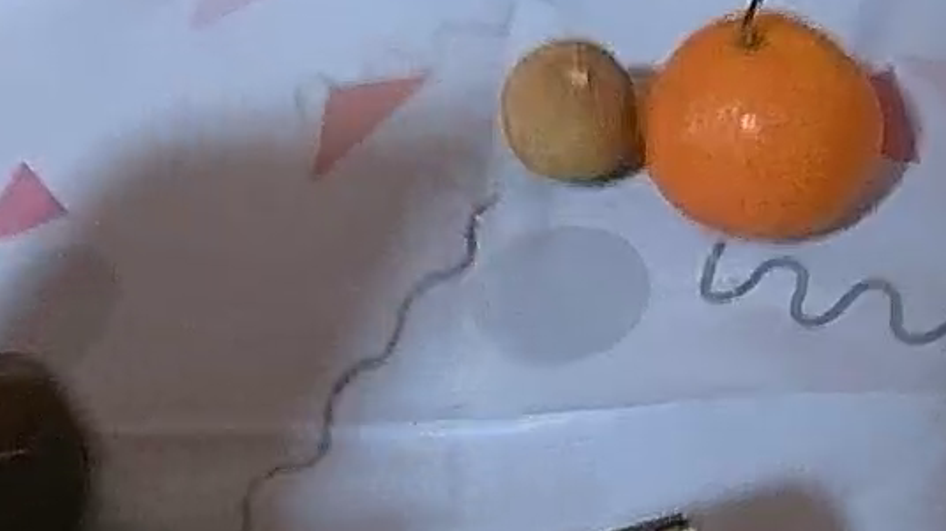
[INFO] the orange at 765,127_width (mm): 41
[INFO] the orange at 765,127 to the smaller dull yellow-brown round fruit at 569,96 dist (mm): 39
